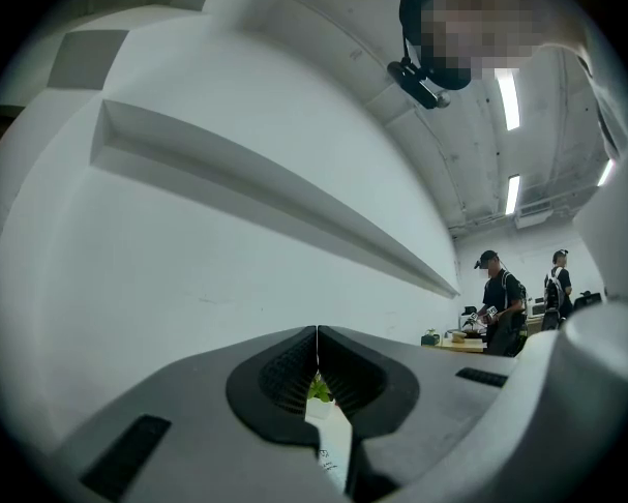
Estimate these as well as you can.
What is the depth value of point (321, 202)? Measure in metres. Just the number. 0.627
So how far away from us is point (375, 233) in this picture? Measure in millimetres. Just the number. 829
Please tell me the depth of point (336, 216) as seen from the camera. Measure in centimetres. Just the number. 72.2
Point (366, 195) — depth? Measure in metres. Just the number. 0.757
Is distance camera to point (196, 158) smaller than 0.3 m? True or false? False
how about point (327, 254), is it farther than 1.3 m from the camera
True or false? False
